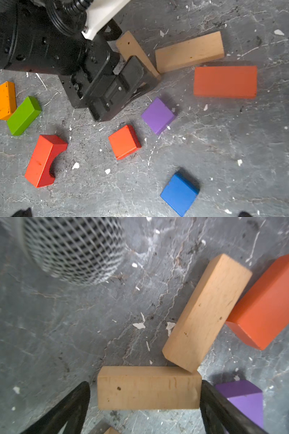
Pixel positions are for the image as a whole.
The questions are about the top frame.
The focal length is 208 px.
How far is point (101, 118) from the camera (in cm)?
20.5
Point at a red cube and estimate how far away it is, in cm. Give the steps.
Location: (124, 142)
Opposite edges: (111, 148), (137, 135)
Apparent span = √((137 - 111)² + (148 - 135)²) = 29 px
Actual span ≈ 3.4 cm
Depth = focal length · actual span / apparent span = 208 · 3.4 / 29 = 24.4 cm
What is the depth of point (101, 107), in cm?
20.3
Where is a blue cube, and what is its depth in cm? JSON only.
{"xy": [180, 193], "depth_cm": 21.6}
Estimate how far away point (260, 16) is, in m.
0.225
